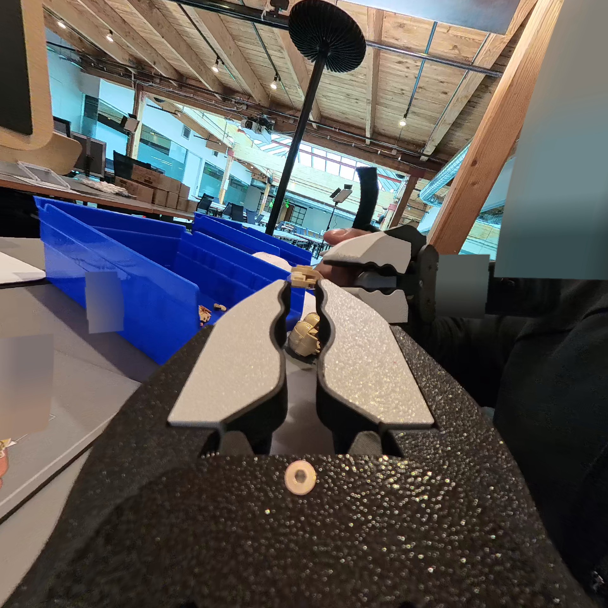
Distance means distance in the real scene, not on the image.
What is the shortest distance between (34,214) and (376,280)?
6.767 ft

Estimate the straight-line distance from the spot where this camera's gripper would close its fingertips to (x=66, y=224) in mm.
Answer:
304

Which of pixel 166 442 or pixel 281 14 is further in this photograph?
pixel 281 14

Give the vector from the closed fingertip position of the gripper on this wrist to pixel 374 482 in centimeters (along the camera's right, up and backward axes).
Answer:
(1.4, -4.5, 9.4)

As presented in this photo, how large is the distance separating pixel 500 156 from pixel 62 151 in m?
2.43

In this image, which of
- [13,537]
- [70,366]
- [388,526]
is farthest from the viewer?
[70,366]

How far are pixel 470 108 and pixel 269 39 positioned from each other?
3.12 m

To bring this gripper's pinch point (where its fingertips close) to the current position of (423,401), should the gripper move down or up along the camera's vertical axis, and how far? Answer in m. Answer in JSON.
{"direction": "down", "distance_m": 0.037}

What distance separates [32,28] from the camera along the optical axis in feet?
1.09

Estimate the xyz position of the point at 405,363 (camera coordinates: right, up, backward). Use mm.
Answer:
(31, -18, -79)

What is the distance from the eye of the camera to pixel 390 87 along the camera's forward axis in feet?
13.02

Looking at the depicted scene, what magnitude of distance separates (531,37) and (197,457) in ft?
7.05

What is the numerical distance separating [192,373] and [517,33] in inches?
160.33

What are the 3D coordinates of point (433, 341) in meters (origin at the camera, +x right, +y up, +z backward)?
(0.175, -0.050, -0.346)

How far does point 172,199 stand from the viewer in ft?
8.27

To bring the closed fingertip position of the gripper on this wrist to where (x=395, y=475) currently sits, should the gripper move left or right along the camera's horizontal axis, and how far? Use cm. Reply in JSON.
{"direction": "right", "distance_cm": 1.9}

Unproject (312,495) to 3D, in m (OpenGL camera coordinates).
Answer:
(0.002, -0.035, -0.047)

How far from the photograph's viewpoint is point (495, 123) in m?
1.36

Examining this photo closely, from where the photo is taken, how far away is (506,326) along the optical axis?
341 mm

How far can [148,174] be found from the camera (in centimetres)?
230.7

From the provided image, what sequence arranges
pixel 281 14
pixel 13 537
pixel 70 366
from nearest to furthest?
pixel 13 537 < pixel 70 366 < pixel 281 14

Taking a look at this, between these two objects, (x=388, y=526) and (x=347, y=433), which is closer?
(x=388, y=526)

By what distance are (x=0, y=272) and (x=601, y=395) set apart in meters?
0.62

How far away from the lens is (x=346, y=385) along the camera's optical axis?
7.2cm

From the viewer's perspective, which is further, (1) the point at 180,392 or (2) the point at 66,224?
(2) the point at 66,224

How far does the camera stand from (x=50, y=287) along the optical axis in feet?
1.06

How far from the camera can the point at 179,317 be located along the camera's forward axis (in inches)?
8.70
